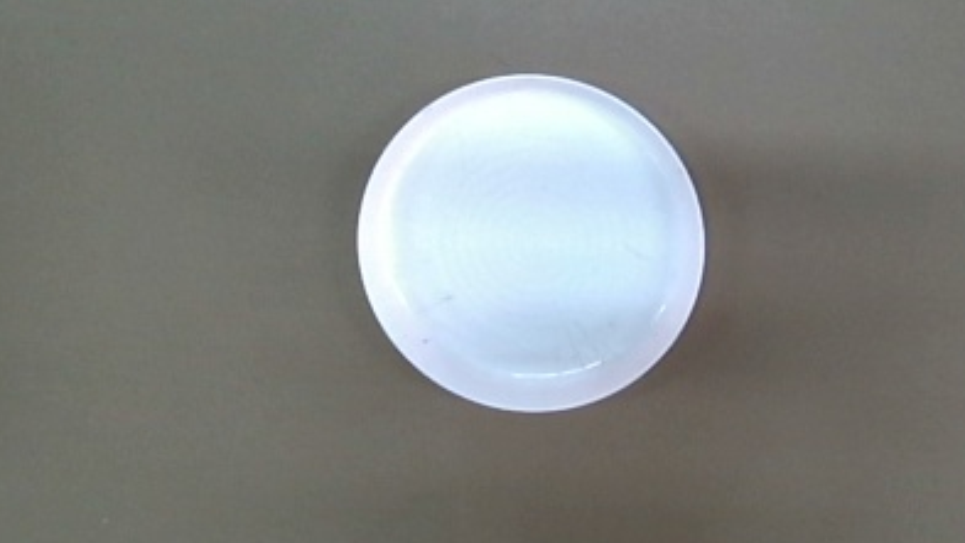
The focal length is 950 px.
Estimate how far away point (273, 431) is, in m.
0.55
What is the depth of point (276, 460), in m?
0.55
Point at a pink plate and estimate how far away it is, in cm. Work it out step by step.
Location: (531, 242)
Endpoints: (409, 121), (654, 365)
Apparent span = √((654 - 409)² + (365 - 121)²) = 346 px
Actual span ≈ 18.5 cm
Depth = focal length × actual span / apparent span = 950 × 18.5 / 346 = 50.8 cm
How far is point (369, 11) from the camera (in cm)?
49.5
